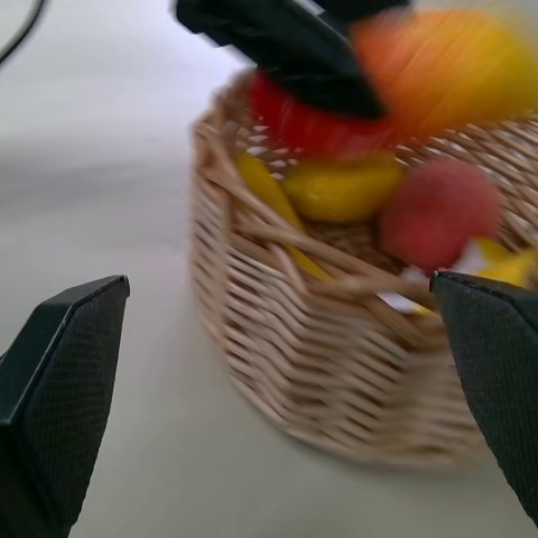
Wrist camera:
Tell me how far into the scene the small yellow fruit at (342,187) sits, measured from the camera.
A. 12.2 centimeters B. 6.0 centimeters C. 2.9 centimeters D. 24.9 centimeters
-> D
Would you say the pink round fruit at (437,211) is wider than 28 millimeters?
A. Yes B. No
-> A
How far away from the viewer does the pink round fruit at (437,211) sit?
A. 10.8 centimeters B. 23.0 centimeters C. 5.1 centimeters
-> B
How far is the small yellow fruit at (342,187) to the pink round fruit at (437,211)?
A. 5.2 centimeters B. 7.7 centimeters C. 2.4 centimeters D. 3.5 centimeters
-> A
